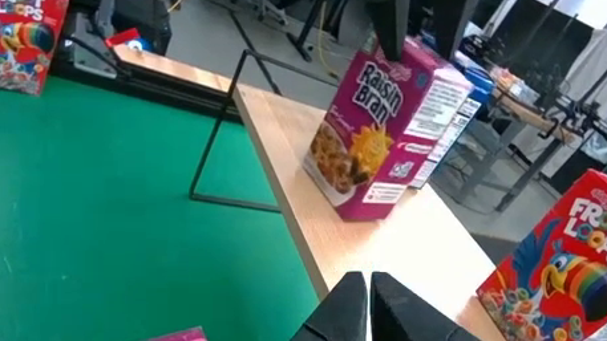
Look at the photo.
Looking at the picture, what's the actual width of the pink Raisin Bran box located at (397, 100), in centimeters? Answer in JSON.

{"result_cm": 7.9}

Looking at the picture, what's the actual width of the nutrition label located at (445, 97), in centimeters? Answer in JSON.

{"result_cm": 3.7}

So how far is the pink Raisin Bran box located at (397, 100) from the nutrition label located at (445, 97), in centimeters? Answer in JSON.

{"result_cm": 3.1}

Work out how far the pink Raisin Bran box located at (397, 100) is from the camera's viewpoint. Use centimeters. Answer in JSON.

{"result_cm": 27.9}

